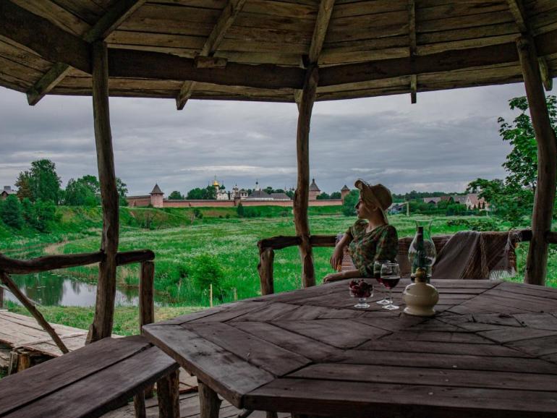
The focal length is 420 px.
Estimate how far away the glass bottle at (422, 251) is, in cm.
156.7
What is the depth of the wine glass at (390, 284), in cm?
163.3
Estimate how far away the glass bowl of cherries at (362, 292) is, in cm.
160.9
